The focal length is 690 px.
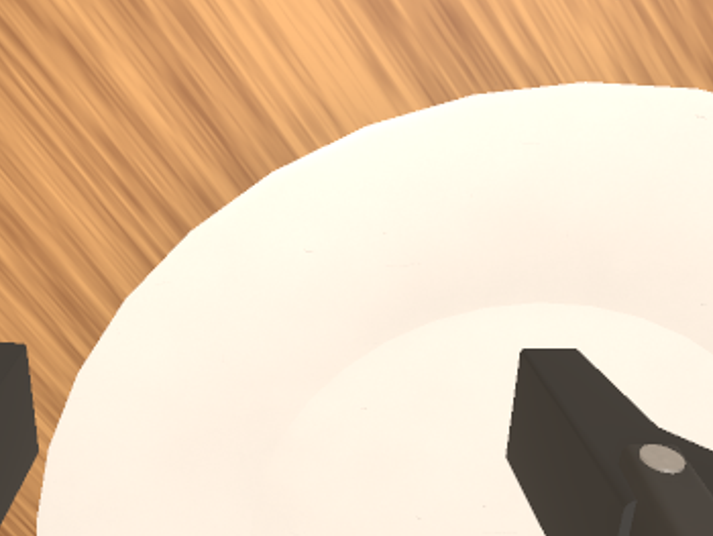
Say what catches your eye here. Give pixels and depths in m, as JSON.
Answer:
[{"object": "plate", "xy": [373, 388], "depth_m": 0.182}]

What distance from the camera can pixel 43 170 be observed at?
159 mm

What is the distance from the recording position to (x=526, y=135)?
5.88 inches

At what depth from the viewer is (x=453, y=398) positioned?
0.185m

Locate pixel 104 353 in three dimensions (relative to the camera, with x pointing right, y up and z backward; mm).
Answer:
(-59, -20, -156)

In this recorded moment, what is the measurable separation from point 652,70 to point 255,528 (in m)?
0.155

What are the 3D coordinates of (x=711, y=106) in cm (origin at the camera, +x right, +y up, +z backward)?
(7.2, 3.3, -14.9)

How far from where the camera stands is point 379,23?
0.155 m

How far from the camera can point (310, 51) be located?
0.155 m

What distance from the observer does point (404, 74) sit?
6.27 inches

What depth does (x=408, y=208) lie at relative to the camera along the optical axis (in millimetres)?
156

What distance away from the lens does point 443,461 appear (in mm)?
191
